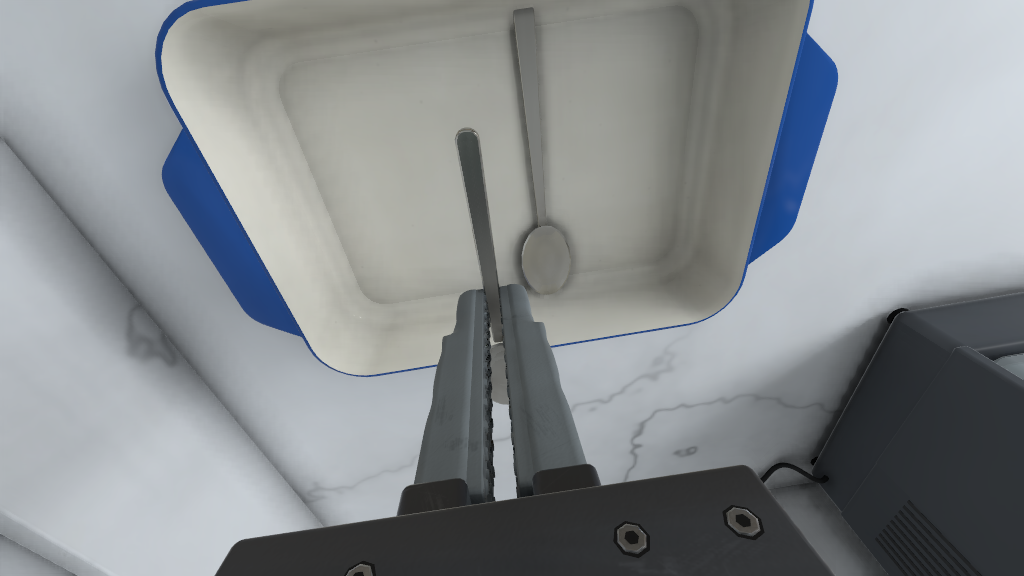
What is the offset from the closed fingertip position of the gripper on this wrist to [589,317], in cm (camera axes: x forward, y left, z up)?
(11.8, -6.6, -1.5)

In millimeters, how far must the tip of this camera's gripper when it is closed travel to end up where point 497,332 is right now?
14

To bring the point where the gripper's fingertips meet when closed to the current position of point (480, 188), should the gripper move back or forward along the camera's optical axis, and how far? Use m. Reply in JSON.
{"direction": "back", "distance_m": 0.032}

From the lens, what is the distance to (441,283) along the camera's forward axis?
0.298 metres

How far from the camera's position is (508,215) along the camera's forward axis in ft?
0.895

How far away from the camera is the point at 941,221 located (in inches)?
12.61

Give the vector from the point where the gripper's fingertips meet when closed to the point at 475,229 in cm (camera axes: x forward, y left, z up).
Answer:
(-2.3, 0.6, 3.0)

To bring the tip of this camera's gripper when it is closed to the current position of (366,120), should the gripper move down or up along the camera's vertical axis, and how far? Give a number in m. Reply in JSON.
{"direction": "up", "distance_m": 0.109}

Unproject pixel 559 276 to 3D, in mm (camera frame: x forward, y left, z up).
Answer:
(299, -38, 9)

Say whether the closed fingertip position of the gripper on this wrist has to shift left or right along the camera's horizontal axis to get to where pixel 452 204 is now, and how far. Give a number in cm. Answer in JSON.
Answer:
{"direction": "left", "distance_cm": 3.4}

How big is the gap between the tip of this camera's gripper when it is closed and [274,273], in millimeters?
144

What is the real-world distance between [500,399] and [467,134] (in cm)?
12.9

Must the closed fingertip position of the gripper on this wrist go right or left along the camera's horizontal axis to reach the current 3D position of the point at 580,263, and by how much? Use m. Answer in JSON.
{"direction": "right", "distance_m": 0.062}

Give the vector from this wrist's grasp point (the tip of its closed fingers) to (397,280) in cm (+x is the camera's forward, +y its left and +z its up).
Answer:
(12.5, 8.1, 1.3)

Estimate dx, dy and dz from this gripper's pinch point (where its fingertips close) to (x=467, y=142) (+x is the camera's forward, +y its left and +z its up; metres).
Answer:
(-0.041, 0.007, 0.056)

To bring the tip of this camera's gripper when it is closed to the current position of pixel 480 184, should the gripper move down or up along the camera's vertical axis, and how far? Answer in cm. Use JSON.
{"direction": "up", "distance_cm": 4.4}

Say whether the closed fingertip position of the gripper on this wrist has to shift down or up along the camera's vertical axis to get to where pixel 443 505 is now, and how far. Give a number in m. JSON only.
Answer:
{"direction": "down", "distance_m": 0.031}

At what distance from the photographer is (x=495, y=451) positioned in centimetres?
43.2
